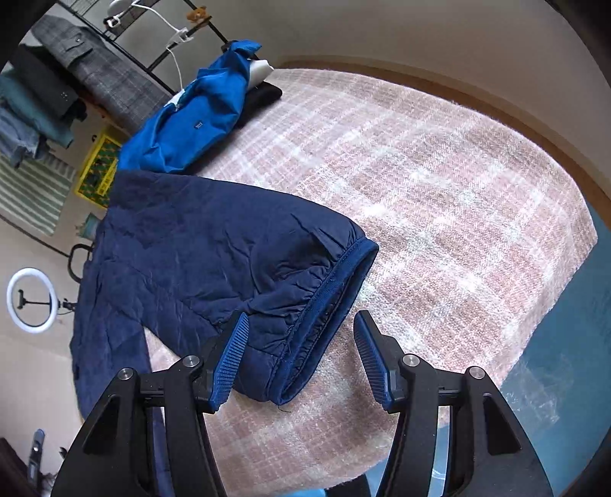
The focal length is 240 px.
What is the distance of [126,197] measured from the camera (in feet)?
0.93

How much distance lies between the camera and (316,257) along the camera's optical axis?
0.14 meters

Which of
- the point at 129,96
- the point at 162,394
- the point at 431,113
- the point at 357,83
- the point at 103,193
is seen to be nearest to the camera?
the point at 162,394

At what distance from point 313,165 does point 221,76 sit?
0.21 metres

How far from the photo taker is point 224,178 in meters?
0.25

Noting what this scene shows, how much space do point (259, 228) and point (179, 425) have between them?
0.15 metres

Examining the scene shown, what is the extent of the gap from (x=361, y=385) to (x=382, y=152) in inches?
6.40

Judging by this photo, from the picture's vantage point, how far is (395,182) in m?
0.15

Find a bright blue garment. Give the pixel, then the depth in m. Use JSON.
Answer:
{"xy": [199, 111], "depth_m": 0.254}

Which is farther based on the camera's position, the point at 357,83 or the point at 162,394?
the point at 357,83

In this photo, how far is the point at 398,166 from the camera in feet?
0.51

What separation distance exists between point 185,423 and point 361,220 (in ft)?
0.48

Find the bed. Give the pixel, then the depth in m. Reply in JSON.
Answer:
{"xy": [439, 184], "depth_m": 0.134}

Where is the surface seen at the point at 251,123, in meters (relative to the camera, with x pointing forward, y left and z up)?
(0.284, 0.068, 0.177)

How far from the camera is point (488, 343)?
0.09 meters

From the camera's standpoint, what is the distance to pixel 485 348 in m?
0.09

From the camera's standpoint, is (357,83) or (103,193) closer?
(357,83)

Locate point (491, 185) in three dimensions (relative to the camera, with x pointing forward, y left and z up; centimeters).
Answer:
(11.4, -12.6, 4.4)

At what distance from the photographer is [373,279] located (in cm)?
13.5
